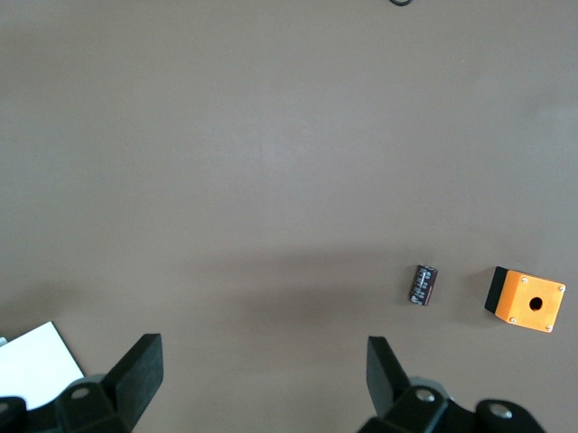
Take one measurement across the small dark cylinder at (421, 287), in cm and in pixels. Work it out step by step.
Physical size ≈ 6.3 cm
Opposite edges: (417, 303), (428, 266)
Size in pixels = √((428 - 417)² + (303 - 266)²) = 39 px
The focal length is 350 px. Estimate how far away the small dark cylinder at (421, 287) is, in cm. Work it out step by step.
Depth = focal length · physical size / size in pixels = 350 · 6.3 / 39 = 56.5 cm
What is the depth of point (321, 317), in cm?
59.3
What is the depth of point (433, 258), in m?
0.584
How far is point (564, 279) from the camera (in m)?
0.587
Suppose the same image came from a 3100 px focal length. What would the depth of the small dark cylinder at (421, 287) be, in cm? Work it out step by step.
Depth = focal length · physical size / size in pixels = 3100 · 6.3 / 39 = 500.8 cm
